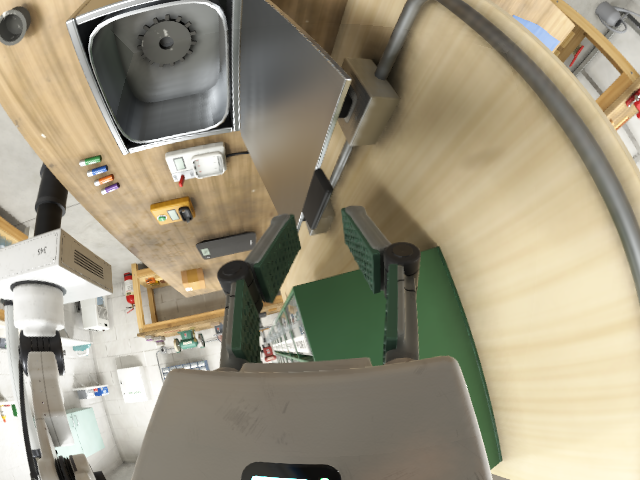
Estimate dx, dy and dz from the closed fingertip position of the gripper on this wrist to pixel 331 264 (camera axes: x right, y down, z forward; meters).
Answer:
(0.026, 0.058, 0.464)

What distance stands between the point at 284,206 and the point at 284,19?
17.0cm

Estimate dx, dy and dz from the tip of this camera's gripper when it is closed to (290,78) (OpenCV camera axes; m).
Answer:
(-0.019, -0.100, -0.005)

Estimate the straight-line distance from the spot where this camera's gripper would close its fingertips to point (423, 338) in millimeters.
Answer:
152

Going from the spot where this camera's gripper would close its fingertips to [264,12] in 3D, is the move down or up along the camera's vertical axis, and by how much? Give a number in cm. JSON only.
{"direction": "up", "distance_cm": 15.8}

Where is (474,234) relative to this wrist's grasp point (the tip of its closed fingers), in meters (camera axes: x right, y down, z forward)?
(0.140, -0.003, 0.065)

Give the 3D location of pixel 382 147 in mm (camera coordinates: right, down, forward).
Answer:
(80, -119, 335)

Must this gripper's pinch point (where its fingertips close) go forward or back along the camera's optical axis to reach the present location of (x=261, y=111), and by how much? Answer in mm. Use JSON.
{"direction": "forward", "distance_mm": 67}

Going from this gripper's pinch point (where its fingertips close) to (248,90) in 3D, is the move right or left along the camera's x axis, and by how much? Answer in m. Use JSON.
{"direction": "left", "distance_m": 0.070}

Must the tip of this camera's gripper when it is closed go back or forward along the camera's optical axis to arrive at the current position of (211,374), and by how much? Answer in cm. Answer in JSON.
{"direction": "back", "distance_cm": 9.8}

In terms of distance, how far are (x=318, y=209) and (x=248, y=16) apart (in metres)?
0.175

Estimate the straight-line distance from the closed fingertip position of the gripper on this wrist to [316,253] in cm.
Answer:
56.2

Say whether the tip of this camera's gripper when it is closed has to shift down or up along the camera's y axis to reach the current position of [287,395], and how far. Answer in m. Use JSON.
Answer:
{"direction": "down", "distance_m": 0.036}

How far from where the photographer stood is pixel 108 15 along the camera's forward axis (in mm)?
138

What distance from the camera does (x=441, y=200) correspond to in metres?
0.257

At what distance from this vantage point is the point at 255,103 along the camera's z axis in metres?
0.233

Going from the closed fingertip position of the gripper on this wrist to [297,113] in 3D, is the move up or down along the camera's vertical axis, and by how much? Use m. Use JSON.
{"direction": "up", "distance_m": 0.079}

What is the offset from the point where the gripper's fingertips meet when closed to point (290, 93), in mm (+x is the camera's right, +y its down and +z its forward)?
(-19, -93, 4)

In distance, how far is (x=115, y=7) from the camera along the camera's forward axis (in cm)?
12.4

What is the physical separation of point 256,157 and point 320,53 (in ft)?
0.640
